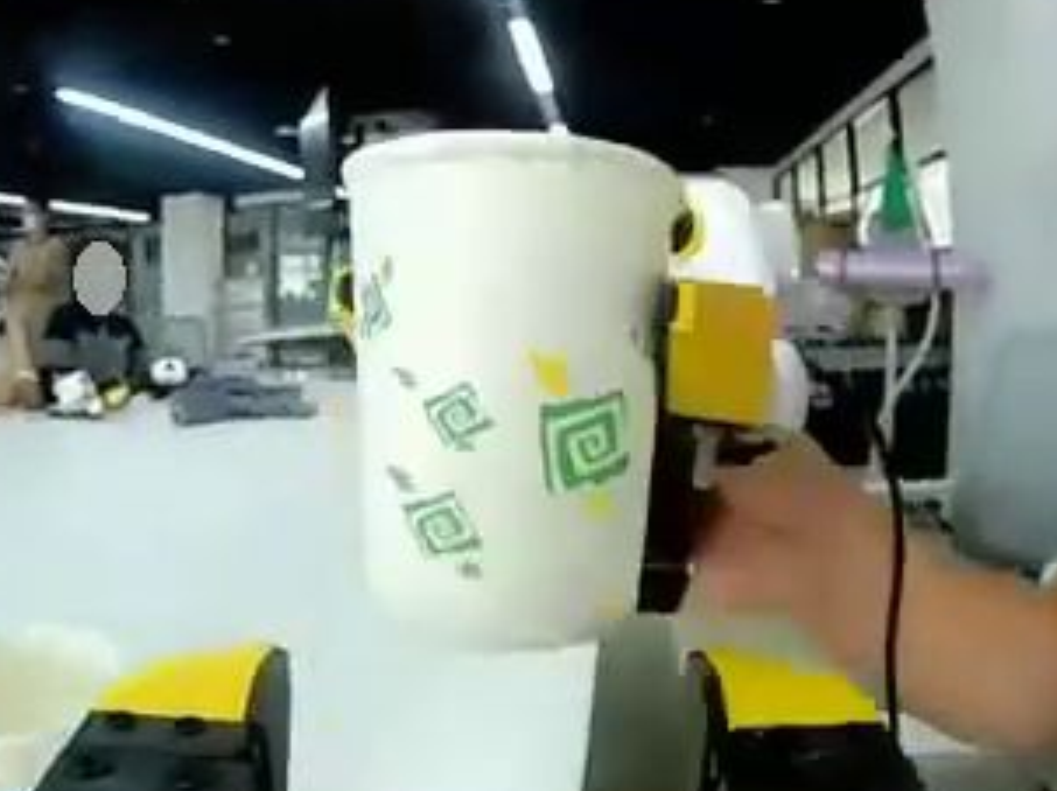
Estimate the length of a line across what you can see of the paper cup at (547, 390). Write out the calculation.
Actual size ≈ 4.9 cm
Endpoints: (358, 390), (656, 390)
Apparent size = 656 - 358 = 298 px
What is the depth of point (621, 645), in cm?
44.0
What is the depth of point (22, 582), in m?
0.487
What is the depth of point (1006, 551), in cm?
121.0
